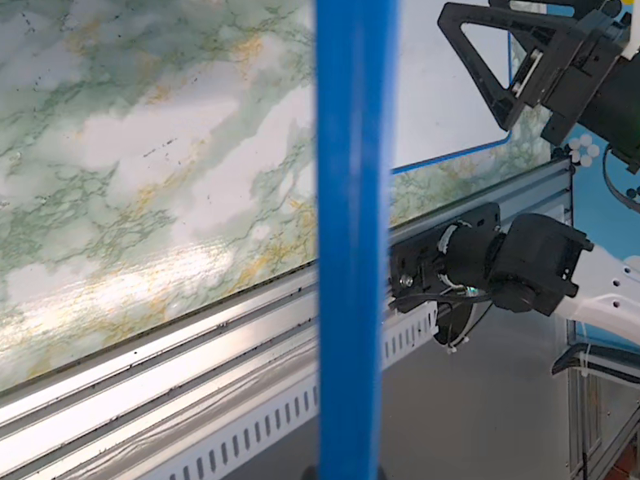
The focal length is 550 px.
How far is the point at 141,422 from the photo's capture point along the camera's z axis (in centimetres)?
41.8

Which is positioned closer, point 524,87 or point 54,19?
point 524,87

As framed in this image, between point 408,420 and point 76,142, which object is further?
point 408,420

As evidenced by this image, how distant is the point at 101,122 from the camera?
1.193ft

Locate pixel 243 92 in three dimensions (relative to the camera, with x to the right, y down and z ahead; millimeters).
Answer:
(-60, -113, 434)

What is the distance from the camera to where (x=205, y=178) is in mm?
423

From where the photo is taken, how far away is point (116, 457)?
0.41 metres

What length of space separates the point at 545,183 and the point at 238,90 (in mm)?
534

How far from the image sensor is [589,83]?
0.30m

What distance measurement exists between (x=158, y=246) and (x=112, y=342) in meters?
0.07

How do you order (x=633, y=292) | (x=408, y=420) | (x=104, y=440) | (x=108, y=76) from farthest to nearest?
1. (x=408, y=420)
2. (x=633, y=292)
3. (x=104, y=440)
4. (x=108, y=76)

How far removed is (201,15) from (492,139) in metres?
0.42

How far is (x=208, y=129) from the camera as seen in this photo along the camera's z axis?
418mm

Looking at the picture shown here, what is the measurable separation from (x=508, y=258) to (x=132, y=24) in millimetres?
386

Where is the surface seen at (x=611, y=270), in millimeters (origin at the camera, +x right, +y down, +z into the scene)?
(271, 24, 508)

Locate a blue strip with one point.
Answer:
[356,148]

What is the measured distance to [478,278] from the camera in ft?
1.87

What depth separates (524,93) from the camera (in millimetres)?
305
